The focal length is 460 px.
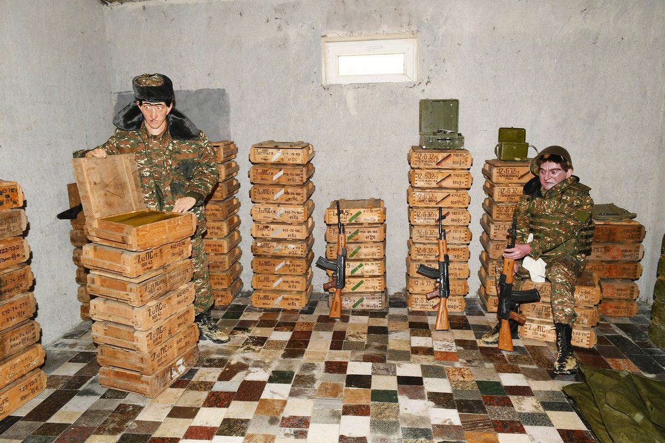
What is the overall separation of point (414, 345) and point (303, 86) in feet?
12.4

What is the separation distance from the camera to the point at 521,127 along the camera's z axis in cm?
630

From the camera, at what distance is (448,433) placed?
380cm

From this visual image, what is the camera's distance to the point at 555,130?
20.5 ft

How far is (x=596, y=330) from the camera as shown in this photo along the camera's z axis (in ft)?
18.3

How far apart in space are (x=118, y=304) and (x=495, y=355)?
3.84m

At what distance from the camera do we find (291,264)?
6238 millimetres

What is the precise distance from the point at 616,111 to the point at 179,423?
6368 mm

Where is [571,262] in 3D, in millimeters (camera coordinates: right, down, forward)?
(2659, 459, 5156)

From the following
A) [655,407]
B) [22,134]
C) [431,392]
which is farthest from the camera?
[22,134]

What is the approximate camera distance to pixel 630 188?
632 cm

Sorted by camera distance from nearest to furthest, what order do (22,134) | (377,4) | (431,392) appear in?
1. (431,392)
2. (22,134)
3. (377,4)

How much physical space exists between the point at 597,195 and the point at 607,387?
3.24 m

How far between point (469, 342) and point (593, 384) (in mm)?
1428

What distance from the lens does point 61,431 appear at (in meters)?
3.87

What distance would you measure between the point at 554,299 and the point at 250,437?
338 cm

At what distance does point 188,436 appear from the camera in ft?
12.5

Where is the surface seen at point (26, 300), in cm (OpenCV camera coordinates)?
(-275, 71, 416)

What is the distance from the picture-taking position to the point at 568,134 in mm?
6250

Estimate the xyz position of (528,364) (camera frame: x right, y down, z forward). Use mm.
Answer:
(2044, 1490, 4824)

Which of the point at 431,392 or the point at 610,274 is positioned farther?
the point at 610,274
